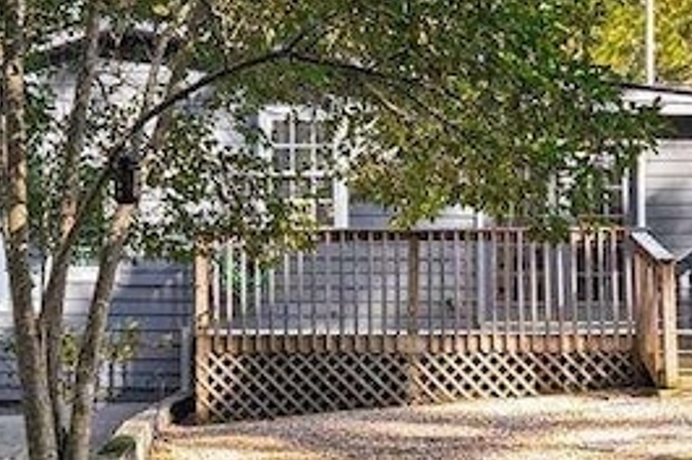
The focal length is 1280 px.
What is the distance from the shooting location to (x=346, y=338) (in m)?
13.7

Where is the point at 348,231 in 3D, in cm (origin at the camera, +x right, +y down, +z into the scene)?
(2, 2, 1351)

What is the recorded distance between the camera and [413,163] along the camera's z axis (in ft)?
30.6

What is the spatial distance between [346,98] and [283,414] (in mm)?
4838

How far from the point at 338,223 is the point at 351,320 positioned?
1.31m

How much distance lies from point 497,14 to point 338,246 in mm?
6679

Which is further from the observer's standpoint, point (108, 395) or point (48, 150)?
point (108, 395)

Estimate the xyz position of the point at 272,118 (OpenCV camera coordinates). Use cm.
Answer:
(-79, -119, 1380)

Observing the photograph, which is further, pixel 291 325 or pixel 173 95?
pixel 291 325

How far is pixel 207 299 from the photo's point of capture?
13.6m

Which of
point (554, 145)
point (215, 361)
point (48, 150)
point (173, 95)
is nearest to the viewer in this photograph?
point (554, 145)

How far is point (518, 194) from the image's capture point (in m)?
8.34

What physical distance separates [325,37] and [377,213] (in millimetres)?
6731

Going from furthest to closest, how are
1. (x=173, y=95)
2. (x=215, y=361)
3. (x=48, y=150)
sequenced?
1. (x=215, y=361)
2. (x=48, y=150)
3. (x=173, y=95)

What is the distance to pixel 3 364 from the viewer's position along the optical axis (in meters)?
14.4

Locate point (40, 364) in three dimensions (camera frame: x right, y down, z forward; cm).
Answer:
(-225, 99, 929)

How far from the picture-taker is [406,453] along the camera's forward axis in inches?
410

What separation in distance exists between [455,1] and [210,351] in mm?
6784

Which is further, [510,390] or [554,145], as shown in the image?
[510,390]

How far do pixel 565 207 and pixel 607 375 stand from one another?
213 inches

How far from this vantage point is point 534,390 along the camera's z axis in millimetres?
13619

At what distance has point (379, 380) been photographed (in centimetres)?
1361

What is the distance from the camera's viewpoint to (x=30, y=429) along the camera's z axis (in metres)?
9.23
